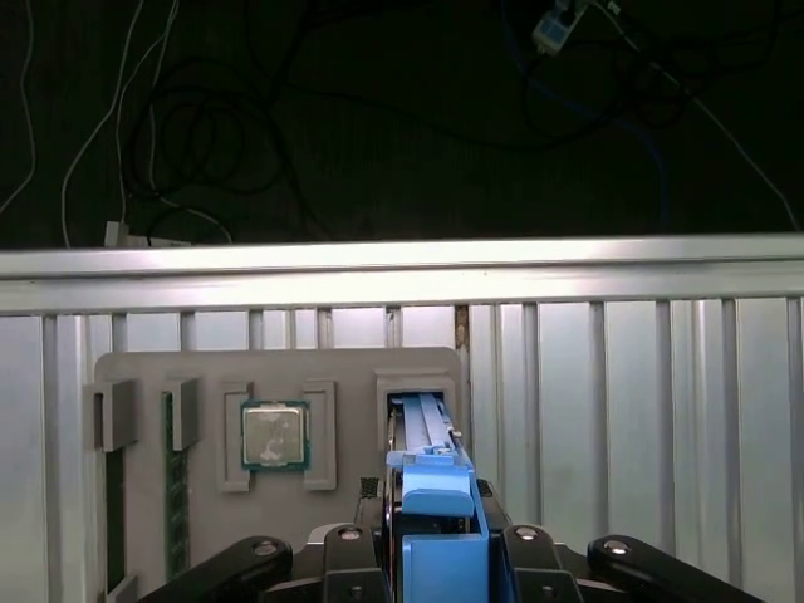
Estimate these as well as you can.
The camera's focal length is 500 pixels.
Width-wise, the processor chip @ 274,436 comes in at 36 mm.
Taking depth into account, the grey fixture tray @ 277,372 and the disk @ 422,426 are 111 mm apart.
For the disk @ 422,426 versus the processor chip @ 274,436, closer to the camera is the disk.
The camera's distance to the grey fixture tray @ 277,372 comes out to 277 mm.
